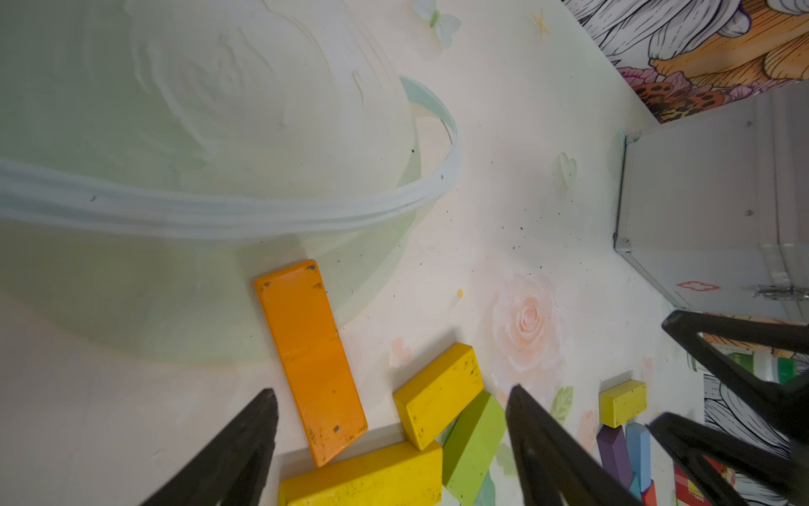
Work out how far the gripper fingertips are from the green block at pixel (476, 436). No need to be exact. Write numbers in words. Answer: five inches
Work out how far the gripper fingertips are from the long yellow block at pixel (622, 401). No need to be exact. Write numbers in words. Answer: fourteen inches
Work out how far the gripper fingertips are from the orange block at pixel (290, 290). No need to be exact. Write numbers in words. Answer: three inches
